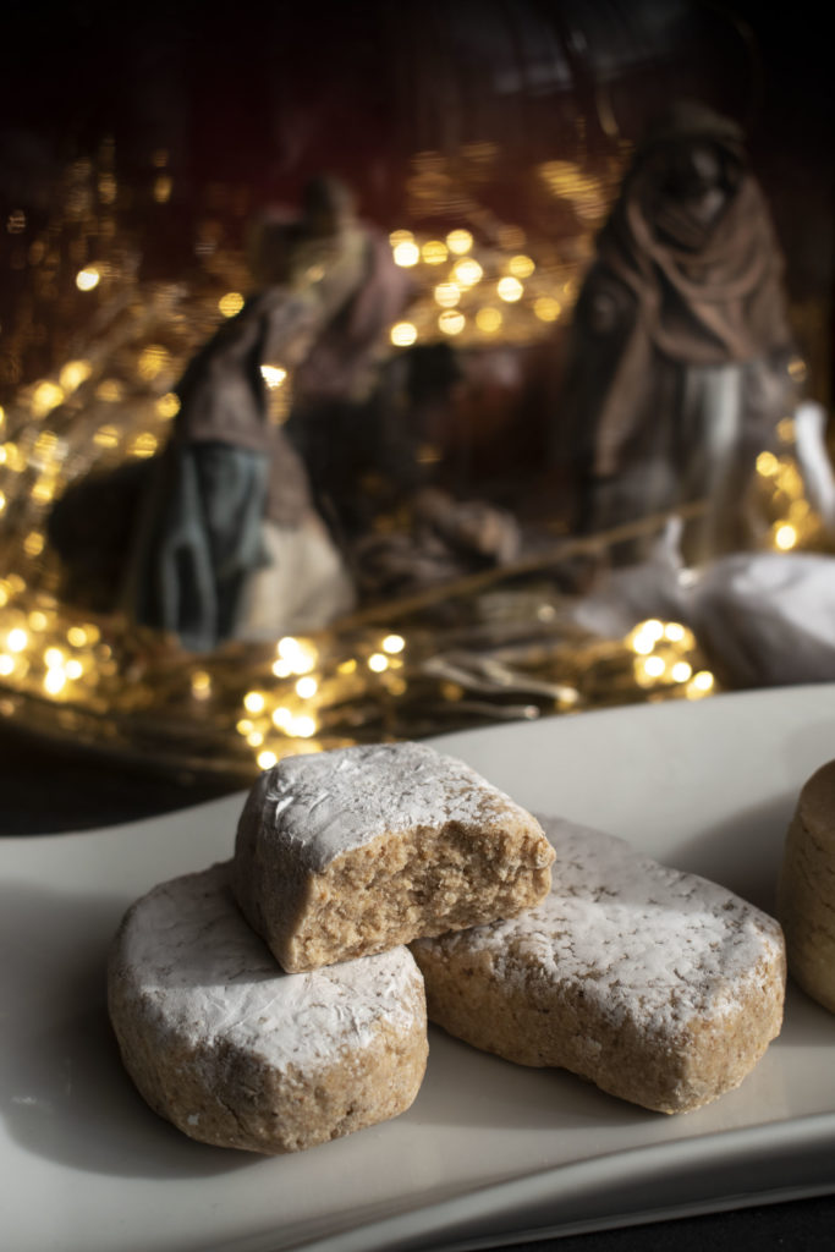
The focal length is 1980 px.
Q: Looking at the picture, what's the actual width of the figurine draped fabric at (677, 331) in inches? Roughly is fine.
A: 3 inches
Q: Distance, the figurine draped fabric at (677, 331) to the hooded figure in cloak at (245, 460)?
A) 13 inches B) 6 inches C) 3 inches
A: B) 6 inches
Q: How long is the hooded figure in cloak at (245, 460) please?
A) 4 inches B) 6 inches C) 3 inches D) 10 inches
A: B) 6 inches
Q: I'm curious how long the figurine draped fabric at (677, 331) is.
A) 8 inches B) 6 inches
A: B) 6 inches
